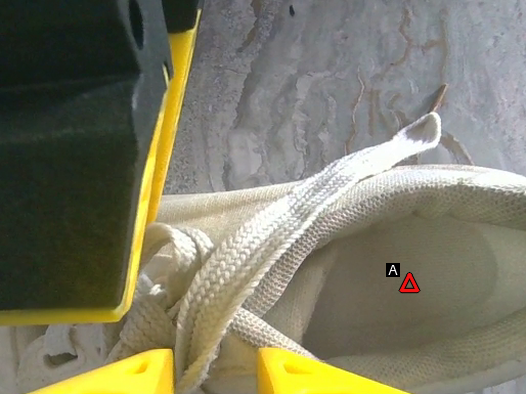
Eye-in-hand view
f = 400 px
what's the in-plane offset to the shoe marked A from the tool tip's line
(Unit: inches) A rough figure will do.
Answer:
That's 2 in right and 0 in up.
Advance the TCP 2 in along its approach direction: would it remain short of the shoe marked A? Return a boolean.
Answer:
False
